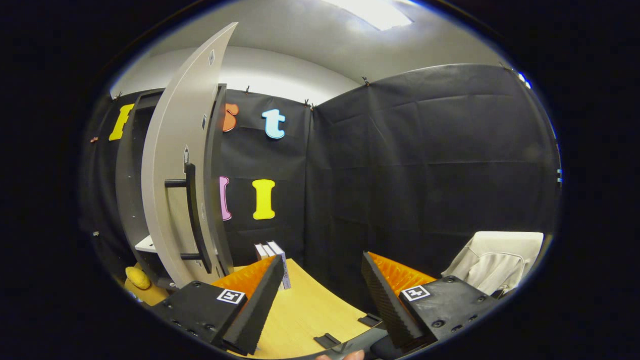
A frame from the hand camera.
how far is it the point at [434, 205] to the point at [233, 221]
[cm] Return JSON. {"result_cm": 101.1}
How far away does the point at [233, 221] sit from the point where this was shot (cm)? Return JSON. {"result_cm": 82.2}
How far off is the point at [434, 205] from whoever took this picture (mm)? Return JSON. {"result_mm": 494}
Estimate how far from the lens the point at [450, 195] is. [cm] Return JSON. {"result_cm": 44.8}
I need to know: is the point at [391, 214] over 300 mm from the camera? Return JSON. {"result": true}
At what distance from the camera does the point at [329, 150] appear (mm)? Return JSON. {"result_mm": 990}
